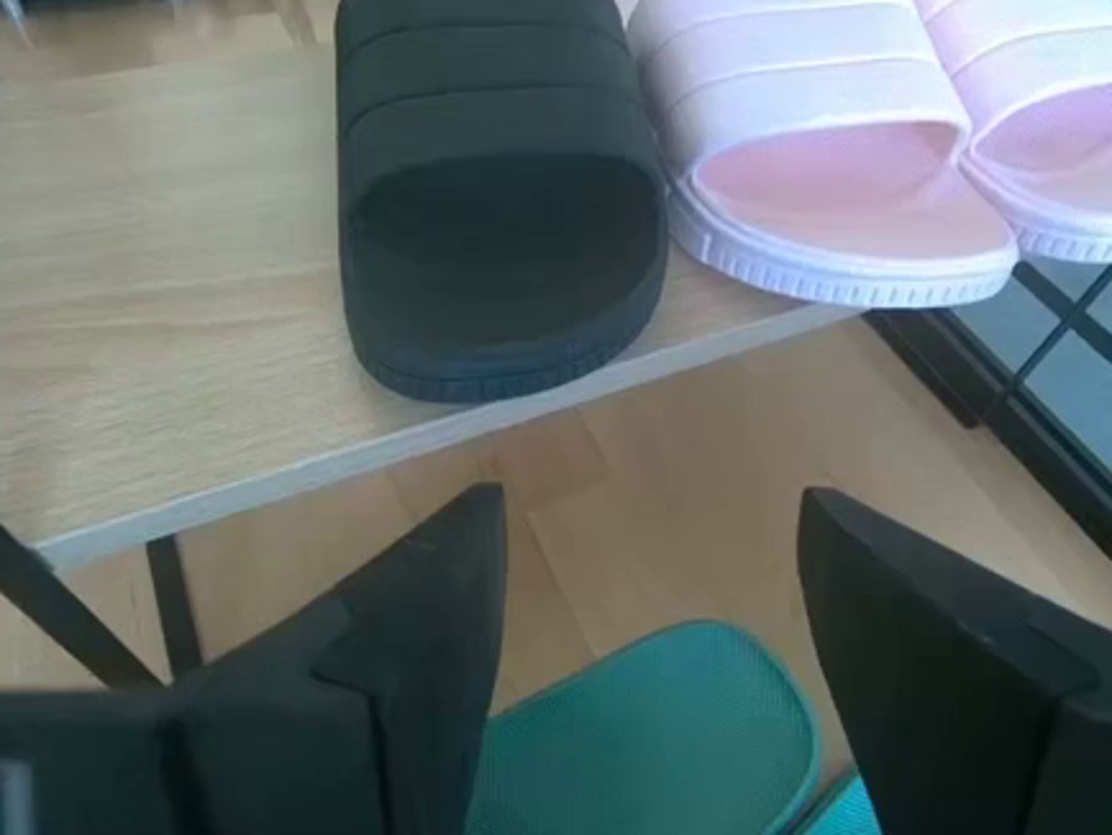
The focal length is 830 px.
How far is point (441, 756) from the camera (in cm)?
7.6
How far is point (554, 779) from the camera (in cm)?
27.6
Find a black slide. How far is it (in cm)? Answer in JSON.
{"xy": [495, 172], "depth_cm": 21.5}
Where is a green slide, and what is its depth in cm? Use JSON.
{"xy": [649, 733], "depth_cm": 28.8}
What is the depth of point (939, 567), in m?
0.079
